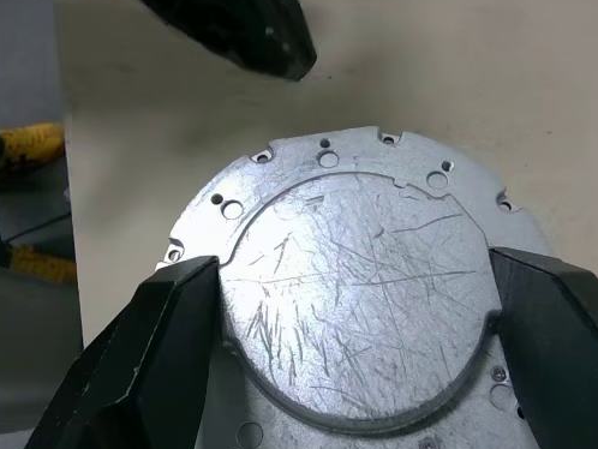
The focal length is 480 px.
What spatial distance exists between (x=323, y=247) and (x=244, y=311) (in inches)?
0.82

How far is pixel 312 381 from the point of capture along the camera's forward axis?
89 millimetres

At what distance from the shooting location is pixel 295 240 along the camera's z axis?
101 mm

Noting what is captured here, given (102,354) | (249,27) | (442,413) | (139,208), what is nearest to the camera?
(102,354)

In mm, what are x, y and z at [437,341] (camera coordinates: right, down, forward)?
(26, 22, 90)

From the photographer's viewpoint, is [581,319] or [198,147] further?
[198,147]

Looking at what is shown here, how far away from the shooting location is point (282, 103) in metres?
0.176

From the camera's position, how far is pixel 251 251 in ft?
0.331

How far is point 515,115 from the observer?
0.174 meters

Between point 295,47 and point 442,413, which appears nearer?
point 442,413

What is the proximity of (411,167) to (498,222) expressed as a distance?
0.022m

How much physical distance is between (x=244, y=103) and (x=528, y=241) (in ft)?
0.376

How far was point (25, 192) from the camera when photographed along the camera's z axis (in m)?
0.884

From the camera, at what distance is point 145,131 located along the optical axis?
17.6 centimetres

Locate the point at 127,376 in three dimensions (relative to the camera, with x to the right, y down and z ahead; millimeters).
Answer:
(-22, 20, 62)

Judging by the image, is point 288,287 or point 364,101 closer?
point 288,287

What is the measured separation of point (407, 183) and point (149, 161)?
10.3cm

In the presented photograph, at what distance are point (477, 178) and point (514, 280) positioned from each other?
27 mm

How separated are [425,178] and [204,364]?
0.060m

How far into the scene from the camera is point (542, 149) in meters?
0.168

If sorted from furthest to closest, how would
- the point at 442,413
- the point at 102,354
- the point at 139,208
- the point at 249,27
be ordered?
the point at 139,208 > the point at 249,27 > the point at 442,413 > the point at 102,354

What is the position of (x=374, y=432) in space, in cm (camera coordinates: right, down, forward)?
(1.3, 3.7, 8.5)

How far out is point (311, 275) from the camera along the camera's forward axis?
3.84 inches
